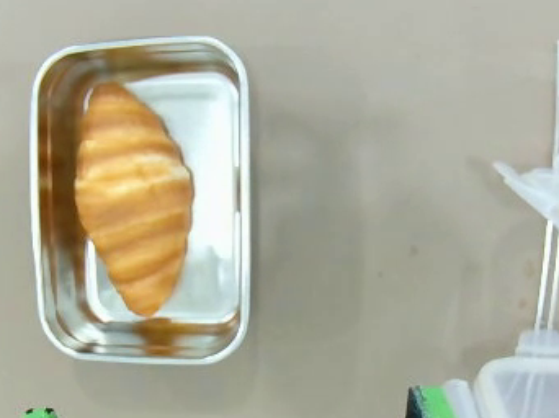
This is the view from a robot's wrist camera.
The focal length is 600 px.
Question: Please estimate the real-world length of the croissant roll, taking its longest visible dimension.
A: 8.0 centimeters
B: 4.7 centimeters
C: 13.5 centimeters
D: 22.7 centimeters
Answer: C

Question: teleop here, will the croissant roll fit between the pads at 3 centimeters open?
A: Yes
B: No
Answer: B

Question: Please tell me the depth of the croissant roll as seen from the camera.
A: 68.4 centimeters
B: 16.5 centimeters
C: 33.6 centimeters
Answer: C

